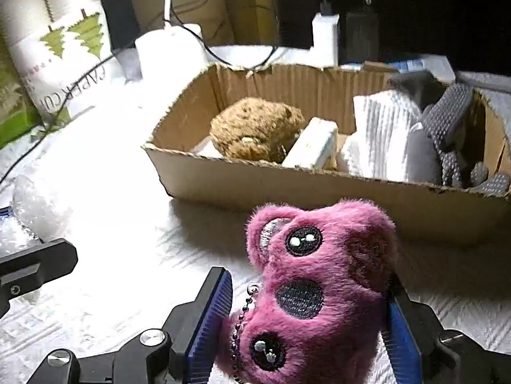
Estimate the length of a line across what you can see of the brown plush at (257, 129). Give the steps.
Actual size ≈ 6.8 cm
Endpoints: (210, 123), (298, 135)
Apparent size = sqrt((298 - 210)^2 + (135 - 123)^2) = 89 px
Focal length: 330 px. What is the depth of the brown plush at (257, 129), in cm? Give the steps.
Depth = focal length * actual size / apparent size = 330 * 6.8 / 89 = 25.2 cm
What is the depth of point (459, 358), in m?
0.066
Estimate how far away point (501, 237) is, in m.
0.232
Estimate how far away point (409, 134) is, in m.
0.250
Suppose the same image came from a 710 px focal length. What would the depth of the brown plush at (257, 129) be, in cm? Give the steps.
Depth = focal length * actual size / apparent size = 710 * 6.8 / 89 = 54.2 cm
